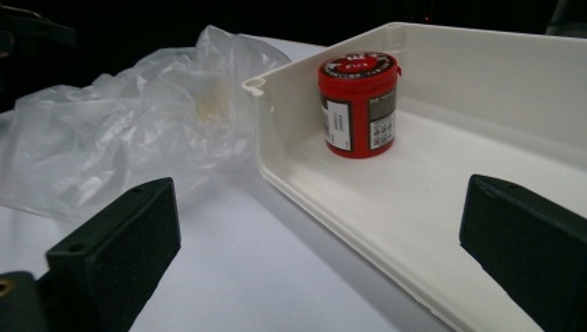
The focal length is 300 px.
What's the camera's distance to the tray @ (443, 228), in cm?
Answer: about 19.9 cm
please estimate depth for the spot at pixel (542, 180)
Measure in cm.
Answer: about 22.3 cm
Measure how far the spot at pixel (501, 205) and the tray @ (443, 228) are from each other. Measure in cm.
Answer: about 13.4 cm
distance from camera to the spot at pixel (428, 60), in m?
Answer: about 0.302 m
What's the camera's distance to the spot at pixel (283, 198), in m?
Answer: about 0.244 m
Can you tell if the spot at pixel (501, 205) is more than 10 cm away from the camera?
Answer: nope
